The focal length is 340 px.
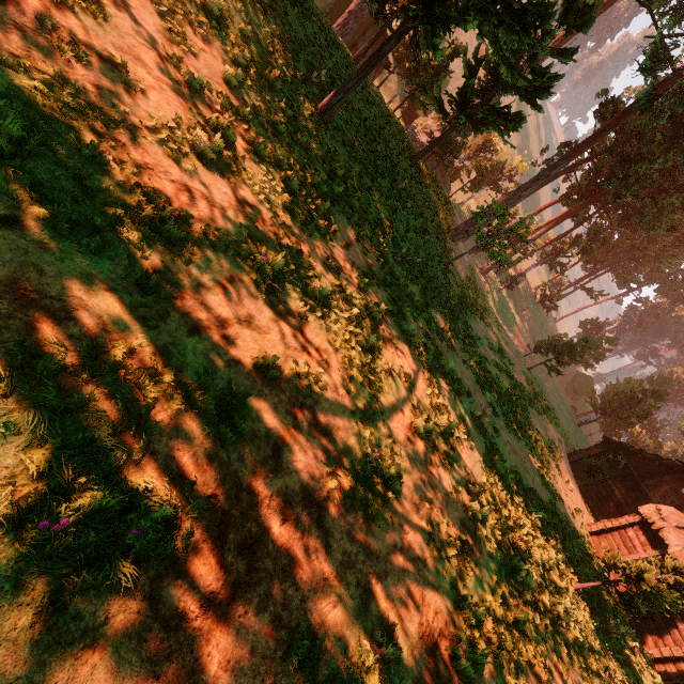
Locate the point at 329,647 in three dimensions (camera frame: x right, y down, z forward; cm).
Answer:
(-15, 378, 423)

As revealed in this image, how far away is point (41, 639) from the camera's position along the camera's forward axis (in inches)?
97.6

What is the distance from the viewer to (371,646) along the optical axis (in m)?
4.69

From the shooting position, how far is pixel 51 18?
5684mm

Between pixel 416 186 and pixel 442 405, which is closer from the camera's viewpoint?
pixel 442 405

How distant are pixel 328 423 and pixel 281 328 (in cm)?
203

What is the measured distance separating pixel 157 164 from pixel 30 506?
5874 millimetres

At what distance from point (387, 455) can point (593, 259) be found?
2441 inches

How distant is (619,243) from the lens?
51.2m

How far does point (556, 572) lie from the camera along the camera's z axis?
11328 mm

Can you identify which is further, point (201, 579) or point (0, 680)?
point (201, 579)

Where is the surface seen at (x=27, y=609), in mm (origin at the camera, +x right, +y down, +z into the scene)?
(-2292, 1949, 2490)

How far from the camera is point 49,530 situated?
2.76 metres

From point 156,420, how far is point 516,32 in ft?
49.7

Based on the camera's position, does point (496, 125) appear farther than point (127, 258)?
Yes

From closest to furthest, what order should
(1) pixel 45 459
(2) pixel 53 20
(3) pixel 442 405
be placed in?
1. (1) pixel 45 459
2. (2) pixel 53 20
3. (3) pixel 442 405

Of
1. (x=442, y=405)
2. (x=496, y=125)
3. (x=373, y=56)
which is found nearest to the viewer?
(x=442, y=405)

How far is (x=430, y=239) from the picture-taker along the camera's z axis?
21969 mm

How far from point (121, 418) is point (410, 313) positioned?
1115 centimetres

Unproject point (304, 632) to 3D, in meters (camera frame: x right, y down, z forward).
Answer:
(-0.44, 3.40, 4.01)

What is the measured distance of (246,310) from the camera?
242 inches

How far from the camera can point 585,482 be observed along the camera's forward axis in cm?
2558

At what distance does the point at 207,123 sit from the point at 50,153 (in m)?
4.48
